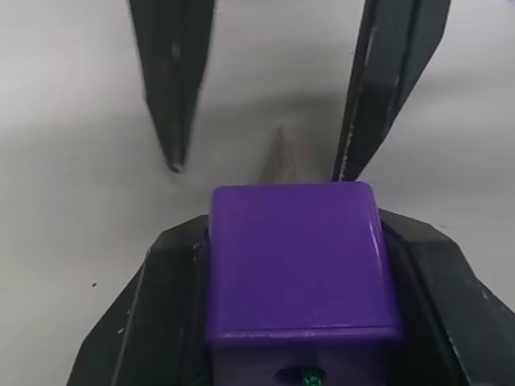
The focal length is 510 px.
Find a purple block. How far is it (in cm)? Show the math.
Position in the image: (300, 299)
Edge pixels: (209, 298), (393, 291)
Size in pixels = √((393 − 209)² + (298 − 291)²) = 184 px
Real size ≈ 2.7 cm
Distance from the camera = focal length × real size ÷ size in pixels = 510 × 2.7 ÷ 184 = 7.5 cm
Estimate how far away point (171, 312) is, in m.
0.068
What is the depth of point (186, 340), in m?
0.063
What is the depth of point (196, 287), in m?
0.072
